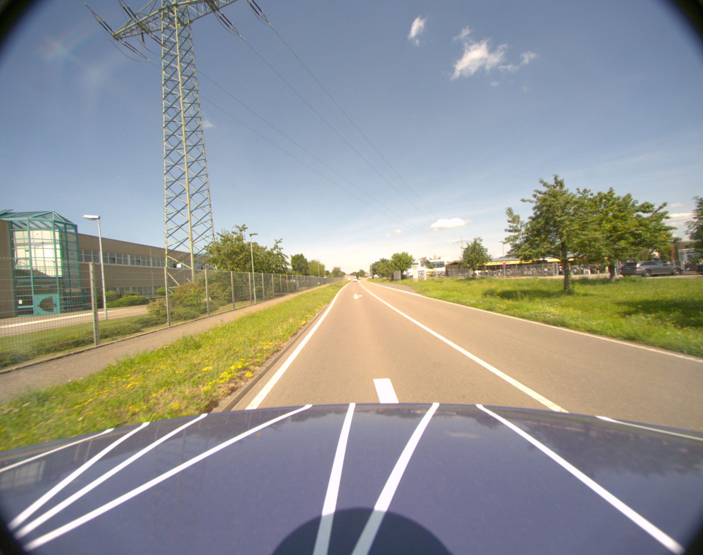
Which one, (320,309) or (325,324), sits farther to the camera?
(320,309)

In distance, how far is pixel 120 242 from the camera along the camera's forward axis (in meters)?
39.8

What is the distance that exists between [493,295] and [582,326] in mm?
9022

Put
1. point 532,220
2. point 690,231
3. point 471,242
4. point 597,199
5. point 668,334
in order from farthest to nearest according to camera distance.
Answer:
1. point 471,242
2. point 597,199
3. point 532,220
4. point 690,231
5. point 668,334

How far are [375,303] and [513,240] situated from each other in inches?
325

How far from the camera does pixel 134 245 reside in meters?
42.6

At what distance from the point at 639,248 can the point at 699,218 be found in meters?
10.9

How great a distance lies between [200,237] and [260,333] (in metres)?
20.8

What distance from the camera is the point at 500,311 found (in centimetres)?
992

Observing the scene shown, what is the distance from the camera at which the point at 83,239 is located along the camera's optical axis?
33.8m

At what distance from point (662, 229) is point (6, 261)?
2175 inches

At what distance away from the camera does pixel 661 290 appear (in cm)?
1153

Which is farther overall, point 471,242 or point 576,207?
point 471,242

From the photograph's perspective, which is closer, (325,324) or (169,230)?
(325,324)

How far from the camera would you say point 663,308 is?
8.33 meters

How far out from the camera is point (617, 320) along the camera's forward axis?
7.92m

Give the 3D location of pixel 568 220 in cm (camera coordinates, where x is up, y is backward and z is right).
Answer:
(255, -1052, 919)

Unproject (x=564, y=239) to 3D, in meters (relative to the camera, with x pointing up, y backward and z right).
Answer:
(1.74, -10.49, 8.97)

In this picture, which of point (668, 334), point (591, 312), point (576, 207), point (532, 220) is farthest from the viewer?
point (532, 220)

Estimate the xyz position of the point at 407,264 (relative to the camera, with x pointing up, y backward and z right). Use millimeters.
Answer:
(3965, -61562, 13564)

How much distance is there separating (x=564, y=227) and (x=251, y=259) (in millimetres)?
20189

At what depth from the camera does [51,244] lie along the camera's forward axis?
3103 cm

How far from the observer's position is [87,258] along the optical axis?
3454cm
